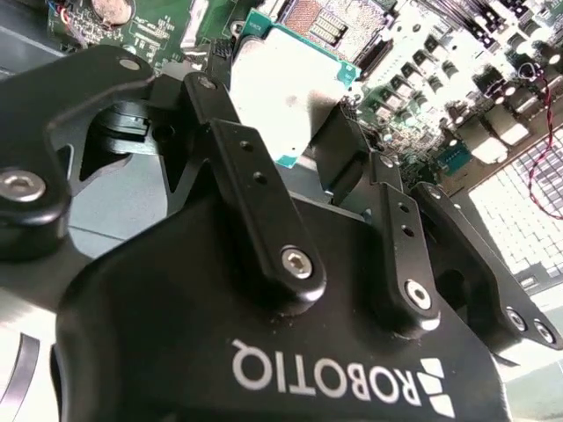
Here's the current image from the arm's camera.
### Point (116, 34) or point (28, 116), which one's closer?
Between point (28, 116) and point (116, 34), the one that comes first in depth is point (28, 116).

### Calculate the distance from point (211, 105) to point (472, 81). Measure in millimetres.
A straight line from point (211, 105) to point (472, 81) would be 206 millimeters long.

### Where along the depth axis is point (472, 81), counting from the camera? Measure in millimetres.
Judging by eye, point (472, 81) is 232 millimeters from the camera.

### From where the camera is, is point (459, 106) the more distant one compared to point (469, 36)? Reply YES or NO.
YES.

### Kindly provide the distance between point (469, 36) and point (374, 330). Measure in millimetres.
As the crow flies, point (469, 36) to point (374, 330) is 212 millimeters.

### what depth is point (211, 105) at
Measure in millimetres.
Point (211, 105) lies at roughly 102 millimeters from the camera.

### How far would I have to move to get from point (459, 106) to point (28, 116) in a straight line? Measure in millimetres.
Between point (459, 106) and point (28, 116), the distance is 256 millimeters.

